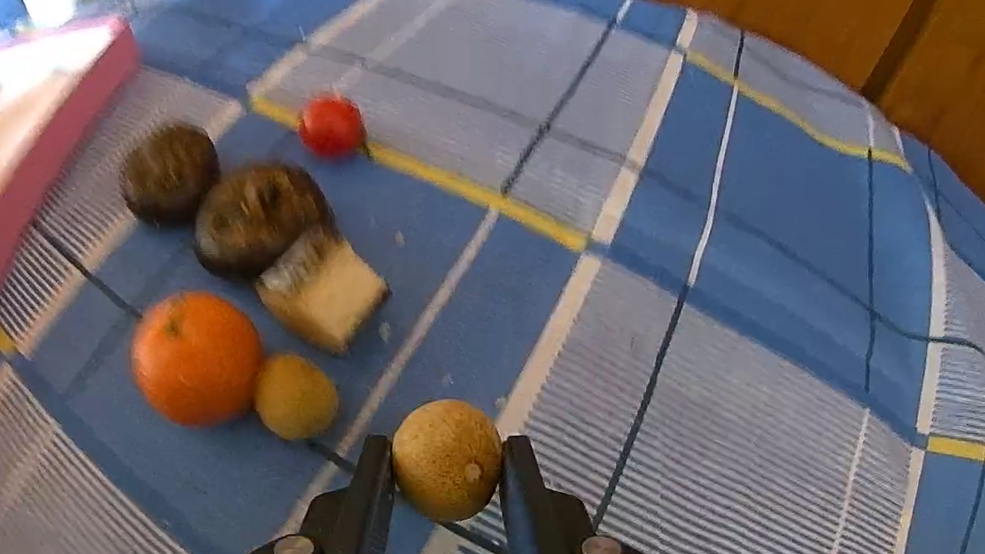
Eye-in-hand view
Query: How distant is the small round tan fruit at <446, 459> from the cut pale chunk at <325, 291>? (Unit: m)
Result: 0.061 m or so.
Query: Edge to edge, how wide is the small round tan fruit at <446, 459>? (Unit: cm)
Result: About 2.4 cm across.
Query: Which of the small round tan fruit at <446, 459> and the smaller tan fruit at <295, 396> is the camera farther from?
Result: Probably the smaller tan fruit.
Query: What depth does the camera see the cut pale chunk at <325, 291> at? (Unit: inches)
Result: 5.6 in from the camera.
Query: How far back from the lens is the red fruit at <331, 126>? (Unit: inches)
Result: Roughly 7.4 in from the viewpoint.
